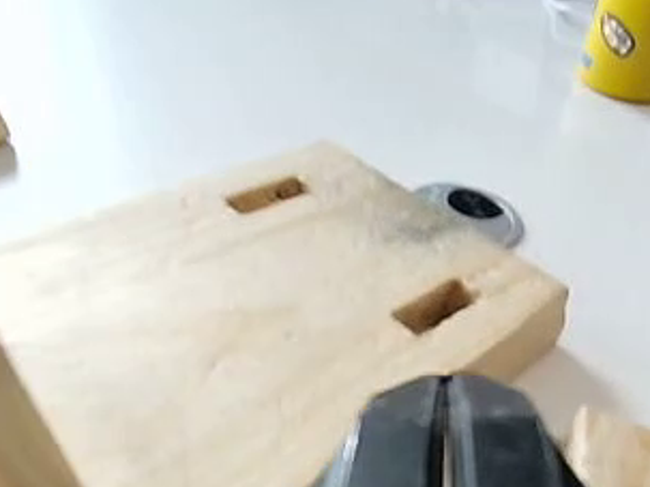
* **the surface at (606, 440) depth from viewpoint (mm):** 179
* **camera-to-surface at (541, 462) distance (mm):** 66
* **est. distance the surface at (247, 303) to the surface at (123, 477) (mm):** 72
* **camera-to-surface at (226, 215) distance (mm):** 253
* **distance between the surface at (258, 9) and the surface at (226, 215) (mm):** 336
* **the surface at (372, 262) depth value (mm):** 236
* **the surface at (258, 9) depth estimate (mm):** 547
